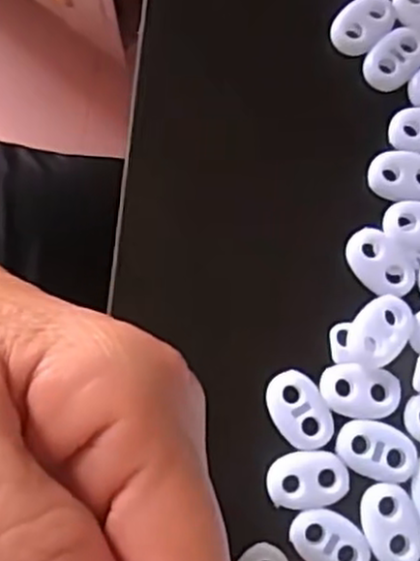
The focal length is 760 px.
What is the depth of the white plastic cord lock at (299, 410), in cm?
21.4
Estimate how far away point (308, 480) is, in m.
0.208
